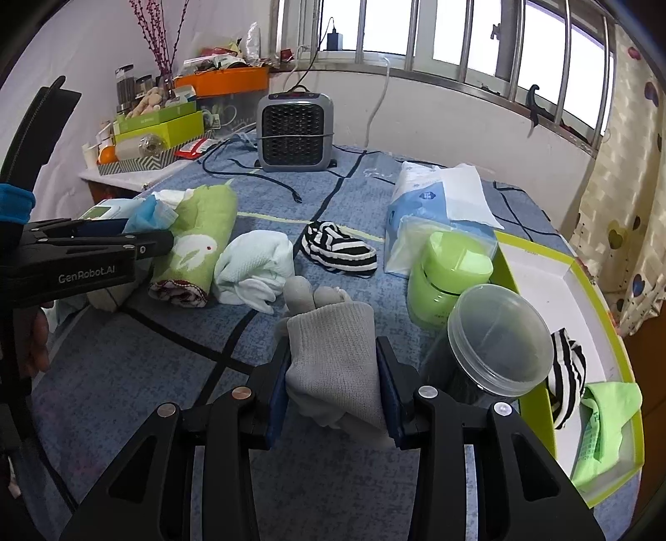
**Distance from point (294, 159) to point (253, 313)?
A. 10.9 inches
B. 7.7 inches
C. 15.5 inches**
A. 10.9 inches

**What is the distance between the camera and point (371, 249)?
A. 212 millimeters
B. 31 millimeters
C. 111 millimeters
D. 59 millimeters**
A. 212 millimeters

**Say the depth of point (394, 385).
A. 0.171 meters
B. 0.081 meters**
B. 0.081 meters

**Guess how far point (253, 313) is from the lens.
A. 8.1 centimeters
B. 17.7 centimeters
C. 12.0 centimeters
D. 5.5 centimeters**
B. 17.7 centimeters

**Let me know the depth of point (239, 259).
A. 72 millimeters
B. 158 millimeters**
B. 158 millimeters

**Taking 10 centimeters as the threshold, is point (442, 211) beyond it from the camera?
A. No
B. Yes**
B. Yes

